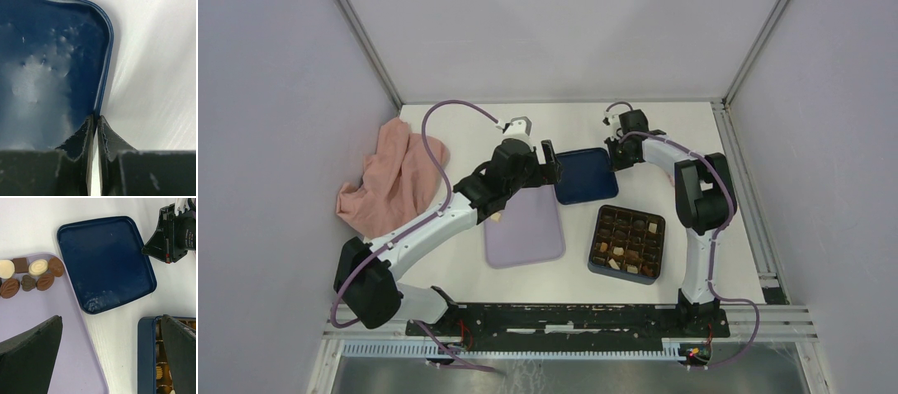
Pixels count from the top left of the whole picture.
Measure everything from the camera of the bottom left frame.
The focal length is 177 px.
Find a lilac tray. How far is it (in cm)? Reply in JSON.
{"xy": [64, 349], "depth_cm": 31.6}
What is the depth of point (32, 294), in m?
0.308
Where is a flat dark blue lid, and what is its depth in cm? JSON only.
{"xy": [104, 263], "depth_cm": 37.4}
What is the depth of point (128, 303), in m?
0.384
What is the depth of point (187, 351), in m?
0.095
